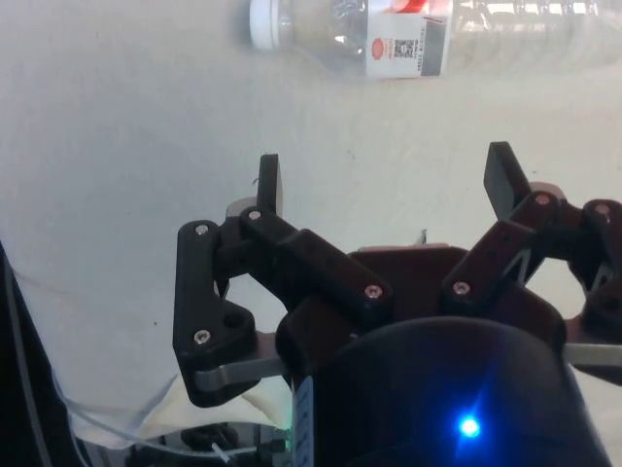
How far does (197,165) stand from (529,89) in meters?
0.259

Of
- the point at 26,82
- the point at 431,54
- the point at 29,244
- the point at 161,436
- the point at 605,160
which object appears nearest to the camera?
the point at 431,54

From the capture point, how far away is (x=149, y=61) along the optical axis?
1.369 ft

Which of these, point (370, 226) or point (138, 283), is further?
point (138, 283)

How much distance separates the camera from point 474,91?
437 millimetres

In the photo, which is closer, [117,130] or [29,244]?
[117,130]

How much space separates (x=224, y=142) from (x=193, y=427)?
0.402 m

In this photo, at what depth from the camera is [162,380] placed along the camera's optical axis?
66.8 cm

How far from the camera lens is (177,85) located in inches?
16.90

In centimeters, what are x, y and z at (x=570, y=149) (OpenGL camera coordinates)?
(20.3, 7.5, -47.1)

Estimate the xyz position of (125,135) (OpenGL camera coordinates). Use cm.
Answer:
(-14.4, 8.3, -45.6)

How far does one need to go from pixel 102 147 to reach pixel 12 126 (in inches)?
2.60

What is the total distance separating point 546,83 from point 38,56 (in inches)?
14.22

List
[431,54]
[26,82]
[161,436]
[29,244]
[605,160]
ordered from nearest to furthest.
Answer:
[431,54], [26,82], [605,160], [29,244], [161,436]

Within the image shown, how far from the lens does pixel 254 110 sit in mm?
443

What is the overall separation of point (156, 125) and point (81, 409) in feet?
1.331

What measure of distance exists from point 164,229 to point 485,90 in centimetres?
28.7

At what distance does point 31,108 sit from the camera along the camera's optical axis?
1.445ft

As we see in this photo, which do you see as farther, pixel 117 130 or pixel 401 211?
pixel 401 211

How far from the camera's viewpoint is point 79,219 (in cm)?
51.0

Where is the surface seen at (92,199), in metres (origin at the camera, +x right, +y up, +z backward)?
(-0.184, 0.037, -0.497)

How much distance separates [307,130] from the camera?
456mm

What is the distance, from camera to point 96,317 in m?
0.595
